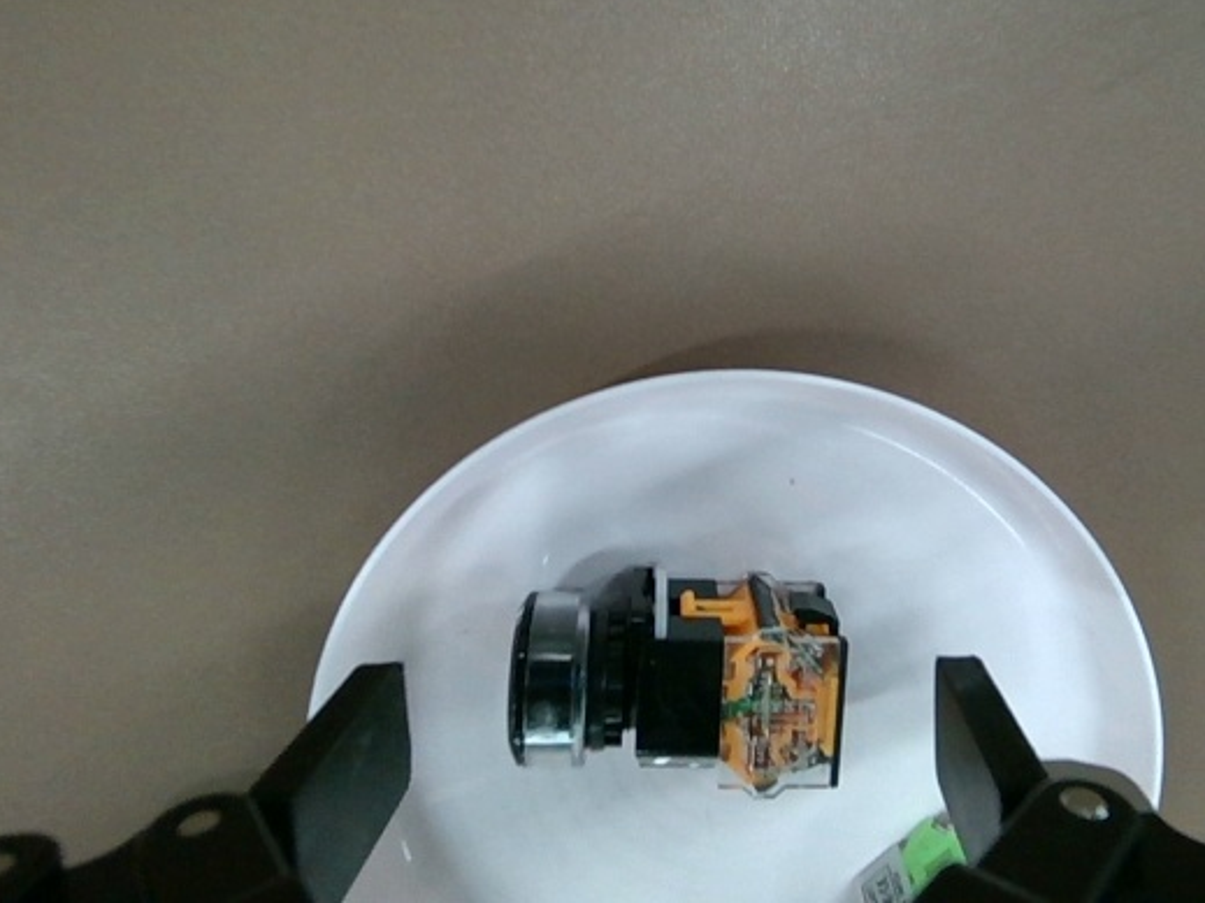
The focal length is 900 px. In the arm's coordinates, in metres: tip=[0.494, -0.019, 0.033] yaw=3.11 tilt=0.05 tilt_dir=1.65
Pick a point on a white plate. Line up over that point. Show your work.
White plate: at (711, 474)
Going straight down, the gripper lands at: (672, 647)
Error right in the picture ≈ 0.007 m
Error up in the picture ≈ 0.026 m
Picture right, in the arm's axes = (cos(yaw), sin(yaw)) = (cos(3.11), sin(3.11)) = (-1.000, 0.032)
Picture up, in the arm's axes = (-sin(yaw), cos(yaw)) = (-0.032, -1.000)
Move = error right * picture right + error up * picture up = 0.007 * (-1.000, 0.032) + 0.026 * (-0.032, -1.000) = (-0.008, -0.026) m
Goal = tip + move = (0.494, -0.019) + (-0.008, -0.026) = (0.486, -0.045) m
Length of the move = sqrt((-0.008)^2 + (-0.026)^2) = 0.027 m
Lined up already (within 0.02 m)? 0.027 >= 0.02, so no
